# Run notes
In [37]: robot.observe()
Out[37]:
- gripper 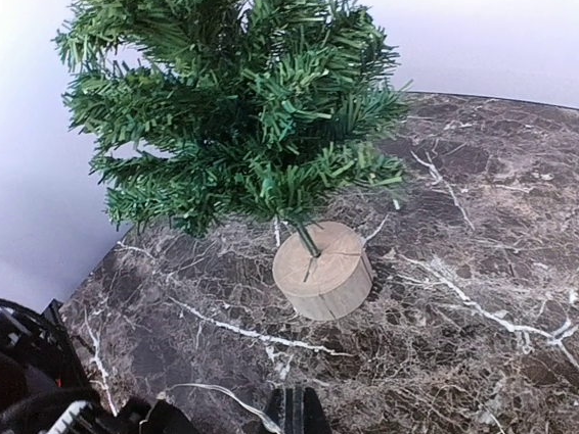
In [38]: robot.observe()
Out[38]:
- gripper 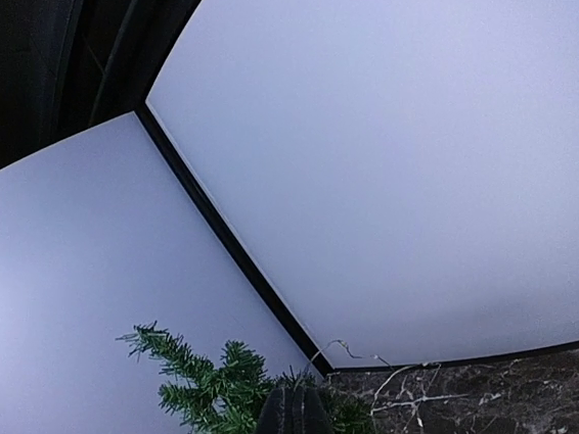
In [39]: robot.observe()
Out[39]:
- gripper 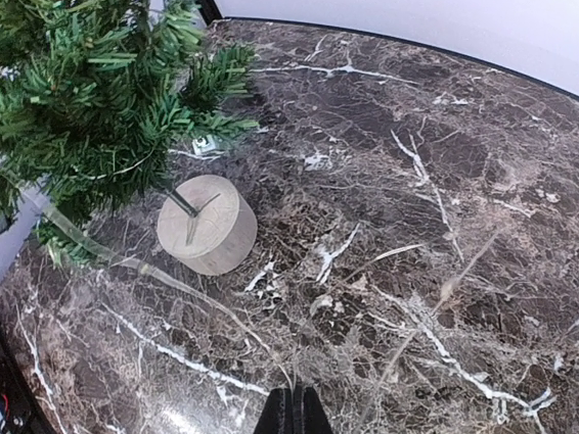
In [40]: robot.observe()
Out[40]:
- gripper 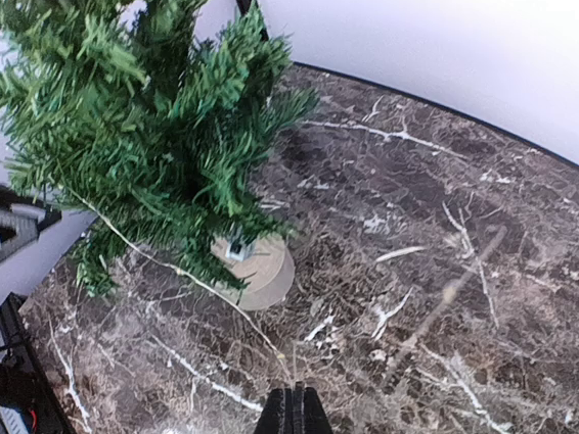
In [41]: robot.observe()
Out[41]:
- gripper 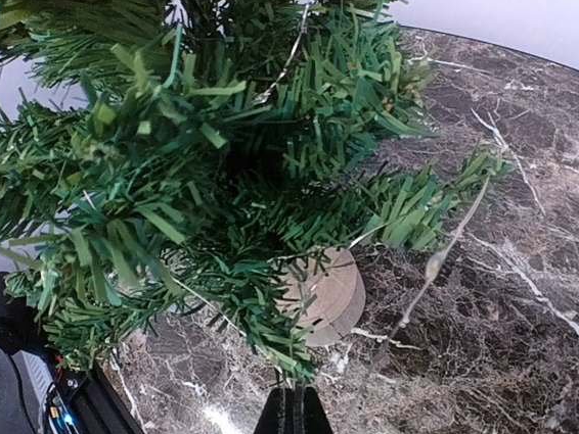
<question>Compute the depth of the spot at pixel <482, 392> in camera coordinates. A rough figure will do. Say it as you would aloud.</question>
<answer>Twenty-three centimetres</answer>
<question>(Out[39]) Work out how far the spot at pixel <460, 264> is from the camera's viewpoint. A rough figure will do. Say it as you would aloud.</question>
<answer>Twenty-nine centimetres</answer>
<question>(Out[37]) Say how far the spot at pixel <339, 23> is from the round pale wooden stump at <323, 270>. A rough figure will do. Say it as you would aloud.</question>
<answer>Twenty-two centimetres</answer>
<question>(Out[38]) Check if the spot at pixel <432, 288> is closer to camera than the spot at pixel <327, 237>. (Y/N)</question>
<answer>Y</answer>
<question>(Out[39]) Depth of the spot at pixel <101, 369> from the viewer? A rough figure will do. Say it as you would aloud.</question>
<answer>Thirty-four centimetres</answer>
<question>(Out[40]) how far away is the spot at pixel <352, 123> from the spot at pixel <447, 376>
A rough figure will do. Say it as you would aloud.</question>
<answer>Thirty-eight centimetres</answer>
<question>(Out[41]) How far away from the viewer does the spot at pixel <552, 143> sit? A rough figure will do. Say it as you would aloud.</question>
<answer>Thirty-two centimetres</answer>
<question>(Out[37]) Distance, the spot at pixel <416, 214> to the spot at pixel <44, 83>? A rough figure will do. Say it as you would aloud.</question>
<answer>Sixty-eight centimetres</answer>
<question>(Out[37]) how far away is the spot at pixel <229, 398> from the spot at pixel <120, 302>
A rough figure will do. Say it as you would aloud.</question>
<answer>Twenty-nine centimetres</answer>
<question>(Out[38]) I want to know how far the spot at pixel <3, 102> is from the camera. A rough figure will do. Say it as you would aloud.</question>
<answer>Two hundred thirty-three centimetres</answer>
